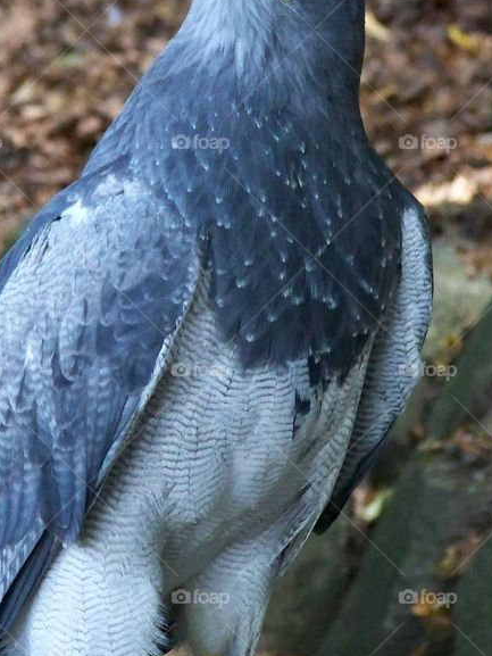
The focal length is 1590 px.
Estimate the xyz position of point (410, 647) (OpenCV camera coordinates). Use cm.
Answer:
(67, 130, 655)

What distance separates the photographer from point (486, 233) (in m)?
8.05

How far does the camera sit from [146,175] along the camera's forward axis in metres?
3.59

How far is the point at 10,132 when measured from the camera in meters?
9.31

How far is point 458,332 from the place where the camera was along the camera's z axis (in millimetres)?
7327

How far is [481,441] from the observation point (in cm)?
700

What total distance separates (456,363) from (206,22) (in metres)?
3.68

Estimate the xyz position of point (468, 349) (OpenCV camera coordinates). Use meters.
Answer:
(1.00, 0.10, 7.17)

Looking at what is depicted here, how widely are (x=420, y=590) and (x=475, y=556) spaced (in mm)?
290

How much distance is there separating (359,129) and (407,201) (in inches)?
9.1

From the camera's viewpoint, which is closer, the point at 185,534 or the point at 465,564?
the point at 185,534

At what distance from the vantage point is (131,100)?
3.88 meters

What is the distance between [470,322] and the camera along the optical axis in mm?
7364

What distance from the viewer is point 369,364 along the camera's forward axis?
4054mm

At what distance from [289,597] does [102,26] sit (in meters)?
4.23

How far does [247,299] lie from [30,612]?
95 cm

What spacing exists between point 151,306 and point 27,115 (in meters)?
6.18

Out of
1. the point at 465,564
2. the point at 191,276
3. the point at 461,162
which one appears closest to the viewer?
the point at 191,276

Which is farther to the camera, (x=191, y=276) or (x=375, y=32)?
(x=375, y=32)

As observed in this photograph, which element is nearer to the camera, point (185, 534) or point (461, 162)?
point (185, 534)

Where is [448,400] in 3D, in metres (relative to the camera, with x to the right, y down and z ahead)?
(0.90, 0.32, 7.14)

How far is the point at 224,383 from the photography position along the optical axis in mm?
3568

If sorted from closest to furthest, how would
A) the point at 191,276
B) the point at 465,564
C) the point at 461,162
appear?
the point at 191,276
the point at 465,564
the point at 461,162
